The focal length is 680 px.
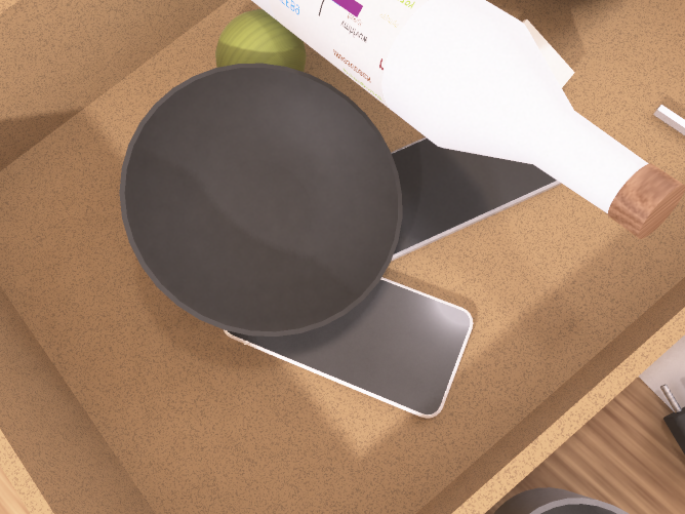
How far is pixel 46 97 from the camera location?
48.6 cm

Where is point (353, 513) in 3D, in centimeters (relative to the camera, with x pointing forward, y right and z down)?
(42.8, 0.7, 16.3)

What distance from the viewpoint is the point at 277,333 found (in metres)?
0.41

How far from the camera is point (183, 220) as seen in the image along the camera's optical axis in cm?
44.4

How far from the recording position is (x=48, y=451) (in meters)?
0.37

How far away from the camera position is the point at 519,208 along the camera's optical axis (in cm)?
47.1

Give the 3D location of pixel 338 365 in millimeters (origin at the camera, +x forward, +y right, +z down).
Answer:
(445, -2, 72)

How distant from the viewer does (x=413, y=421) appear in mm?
440

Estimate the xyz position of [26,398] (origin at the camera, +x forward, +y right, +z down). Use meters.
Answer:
(0.393, -0.184, 0.082)

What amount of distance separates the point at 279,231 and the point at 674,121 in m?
0.28

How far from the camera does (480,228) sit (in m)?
0.47

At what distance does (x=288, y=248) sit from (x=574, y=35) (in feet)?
0.87

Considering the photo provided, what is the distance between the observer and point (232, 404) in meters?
0.45

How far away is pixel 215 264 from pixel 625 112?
0.31 metres

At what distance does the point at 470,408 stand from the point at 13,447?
268mm

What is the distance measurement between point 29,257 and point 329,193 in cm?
22.4

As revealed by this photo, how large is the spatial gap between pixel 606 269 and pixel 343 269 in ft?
0.58

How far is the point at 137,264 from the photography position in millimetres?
484
